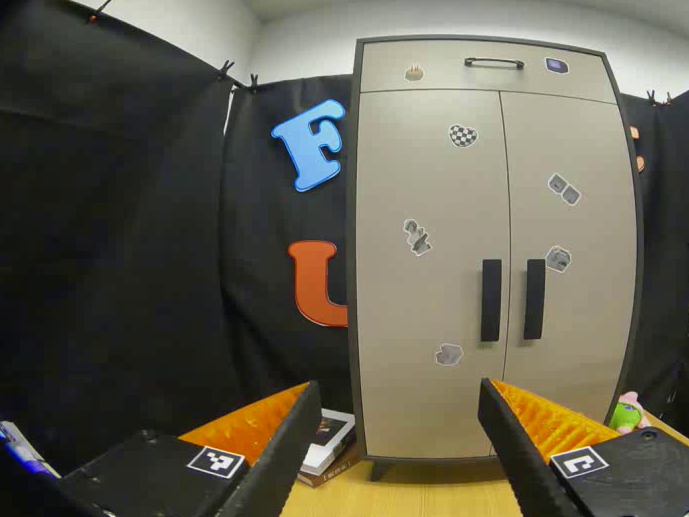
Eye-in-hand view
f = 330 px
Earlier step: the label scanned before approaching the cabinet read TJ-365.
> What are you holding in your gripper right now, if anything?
Nothing; the jaws are empty.
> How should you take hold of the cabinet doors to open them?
Grip a black handle and pull gently.
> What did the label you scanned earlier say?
TJ-365
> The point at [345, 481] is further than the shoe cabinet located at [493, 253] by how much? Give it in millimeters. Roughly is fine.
approx. 139 mm
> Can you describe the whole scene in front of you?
A beige cabinet with a dark frame, two doors and a top drawer stands on a light wooden surface, with several stickers on its front. Black cloth hangs behind it with colourful letters on it, and there are books to the left and a small pink and green toy to the right. Two orange gripper fingers reach in from the bottom of the view.
